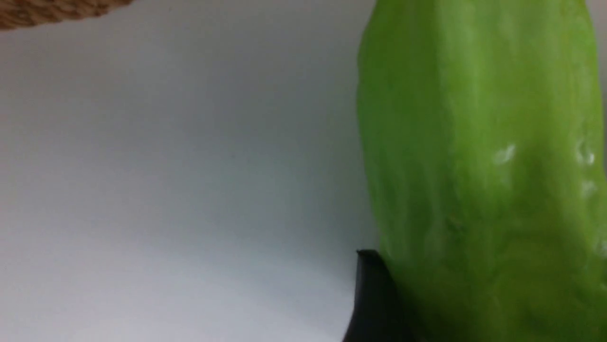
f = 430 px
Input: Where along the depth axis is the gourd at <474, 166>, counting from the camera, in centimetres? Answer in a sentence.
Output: The gourd at <474, 166> is at a depth of 7.8 centimetres.
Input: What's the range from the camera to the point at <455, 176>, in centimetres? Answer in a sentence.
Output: The point at <455, 176> is at a depth of 7.8 centimetres.
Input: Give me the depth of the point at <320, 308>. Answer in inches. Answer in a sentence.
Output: From where the picture was taken, the point at <320, 308> is about 5.0 inches away.
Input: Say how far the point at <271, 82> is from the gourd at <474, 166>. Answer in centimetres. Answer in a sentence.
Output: The direct distance between the point at <271, 82> and the gourd at <474, 166> works out to 6.5 centimetres.
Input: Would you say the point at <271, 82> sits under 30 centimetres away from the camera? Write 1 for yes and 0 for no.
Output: 1
